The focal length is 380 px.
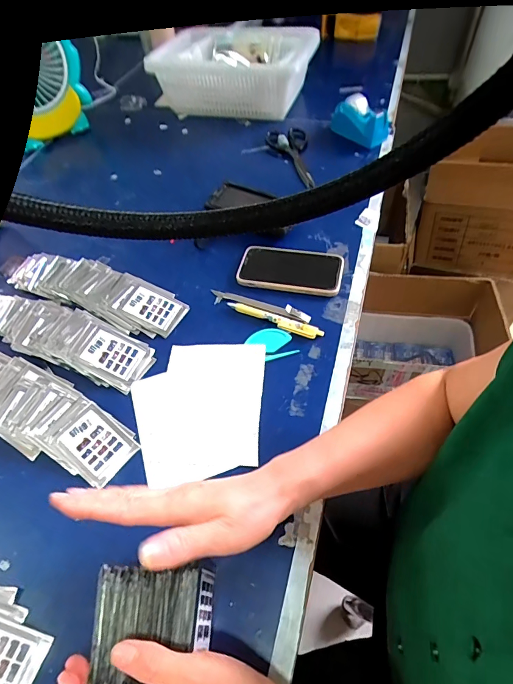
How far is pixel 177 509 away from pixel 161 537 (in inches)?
1.12

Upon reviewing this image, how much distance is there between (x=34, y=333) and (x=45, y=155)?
578 mm

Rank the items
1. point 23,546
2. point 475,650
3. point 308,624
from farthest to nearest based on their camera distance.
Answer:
point 308,624 → point 23,546 → point 475,650

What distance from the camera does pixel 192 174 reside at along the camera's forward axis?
2.481 ft

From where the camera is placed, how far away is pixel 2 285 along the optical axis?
0.625 meters

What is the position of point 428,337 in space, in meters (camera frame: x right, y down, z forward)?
(0.423, -0.011, 0.938)

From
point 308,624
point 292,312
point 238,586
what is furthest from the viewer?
point 308,624

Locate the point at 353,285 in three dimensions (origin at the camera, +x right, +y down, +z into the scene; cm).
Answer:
(14.0, -8.1, 55.0)

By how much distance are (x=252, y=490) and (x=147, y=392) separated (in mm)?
227

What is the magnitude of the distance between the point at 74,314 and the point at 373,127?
2.126 feet

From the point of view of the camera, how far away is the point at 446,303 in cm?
84.9

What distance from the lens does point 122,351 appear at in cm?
49.7

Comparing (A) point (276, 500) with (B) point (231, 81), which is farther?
(B) point (231, 81)

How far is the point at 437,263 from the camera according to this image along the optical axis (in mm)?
931

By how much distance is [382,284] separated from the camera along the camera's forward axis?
0.826 metres

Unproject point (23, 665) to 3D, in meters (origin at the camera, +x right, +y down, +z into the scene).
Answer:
(-0.199, 0.276, 0.326)

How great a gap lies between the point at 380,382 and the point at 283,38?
890mm

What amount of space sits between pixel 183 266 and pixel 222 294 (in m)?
0.089

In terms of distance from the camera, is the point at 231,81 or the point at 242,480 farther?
the point at 231,81

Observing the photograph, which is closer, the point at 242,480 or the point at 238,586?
the point at 242,480

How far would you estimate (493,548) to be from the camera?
0.758ft

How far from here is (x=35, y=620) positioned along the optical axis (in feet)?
1.139

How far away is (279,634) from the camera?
327 millimetres
